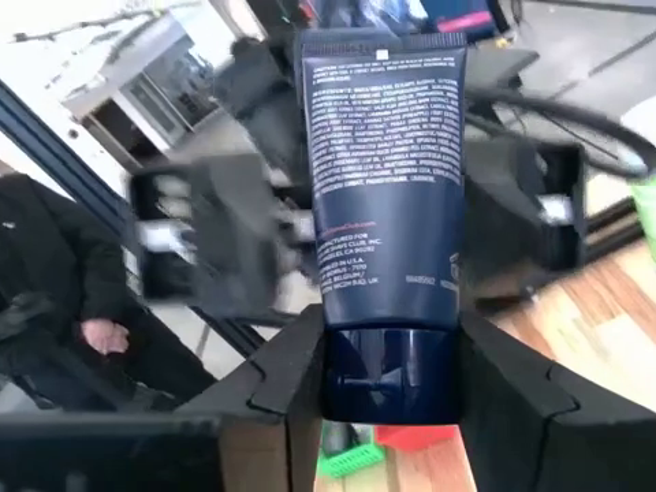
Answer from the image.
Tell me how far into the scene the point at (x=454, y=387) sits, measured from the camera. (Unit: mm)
90
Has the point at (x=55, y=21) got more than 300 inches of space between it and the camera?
No
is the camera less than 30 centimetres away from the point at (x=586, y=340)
No
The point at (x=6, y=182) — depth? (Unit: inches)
45.2
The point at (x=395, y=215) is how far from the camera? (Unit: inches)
3.7
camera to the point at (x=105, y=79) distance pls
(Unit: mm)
4430
